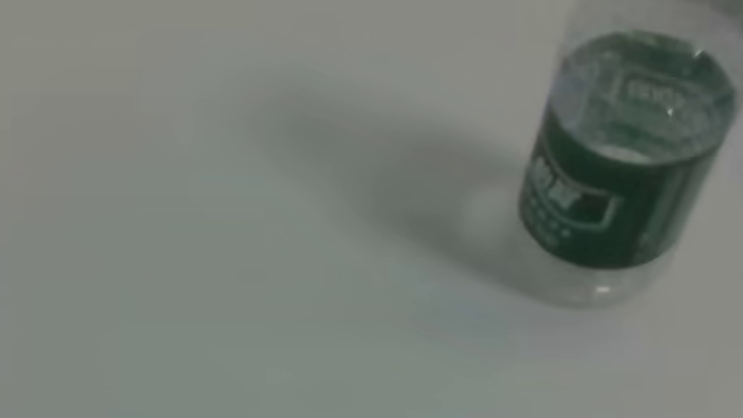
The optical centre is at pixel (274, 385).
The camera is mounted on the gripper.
What is the camera-relative position of the dark green label, in millimeters, with the axes x right, y forward, z up?
(104, 343, 77)
What is the position of the bottle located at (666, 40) in millimeters, measured from the camera along the axes x right, y forward, z up?
(107, 331, 94)
